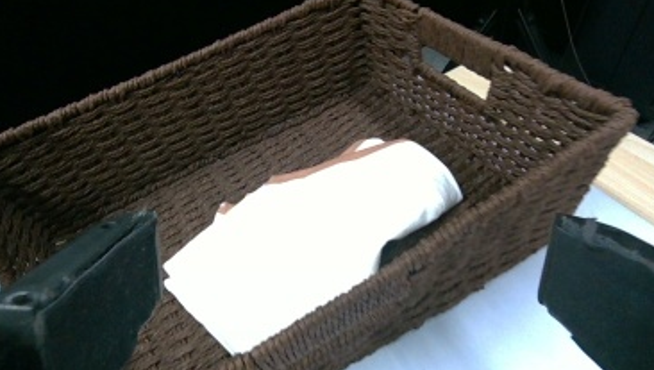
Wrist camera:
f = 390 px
Prompt: Would the surface at <445, 206> be more than 20 centimetres from the camera in this shot? Return a boolean.
Response: True

Prompt: Which one is less deep in the scene, the surface at <386, 349> or the surface at <647, 274>?
Response: The surface at <647, 274>

Prompt: Say how far the surface at <385, 308> is from the surface at <16, 156>.
Response: Approximately 30.9 centimetres

Prompt: At what distance from the camera does the surface at <16, 156> appear?
Response: Approximately 30.1 centimetres

Prompt: I'd like the distance from the camera to the surface at <385, 308>.
Response: Approximately 21.6 centimetres

Prompt: What's the distance from my viewpoint to the surface at <138, 133>?
Response: Approximately 34.7 centimetres

